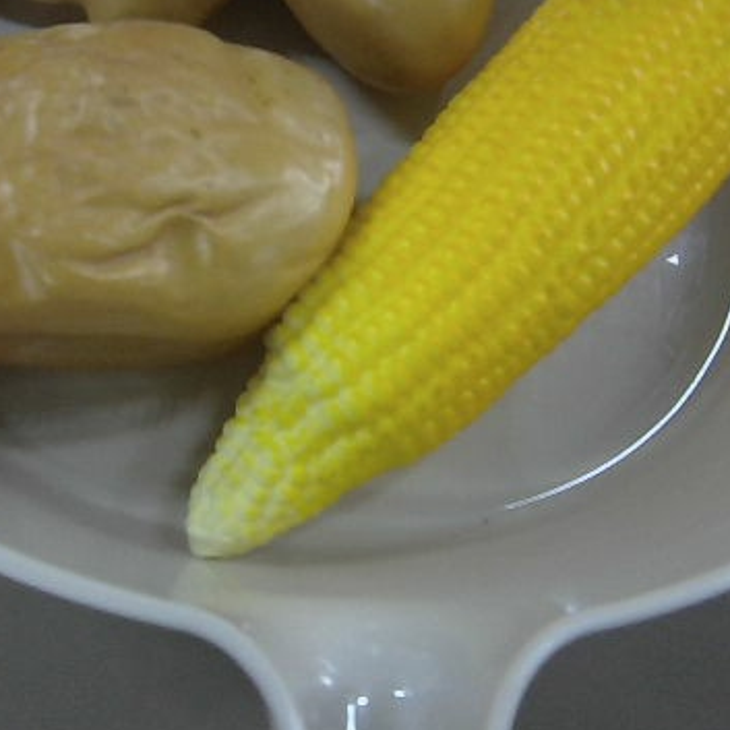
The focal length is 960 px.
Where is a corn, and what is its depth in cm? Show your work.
Pixel: (602, 127)
Edges: (456, 98), (636, 269)
Apparent size = sqrt((636 - 456)^2 + (269 - 98)^2) = 248 px
Real size: about 4.7 cm
Depth = focal length * real size / apparent size = 960 * 4.7 / 248 = 18.2 cm
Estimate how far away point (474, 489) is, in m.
0.193
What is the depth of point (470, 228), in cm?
17.0
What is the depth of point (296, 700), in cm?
12.8
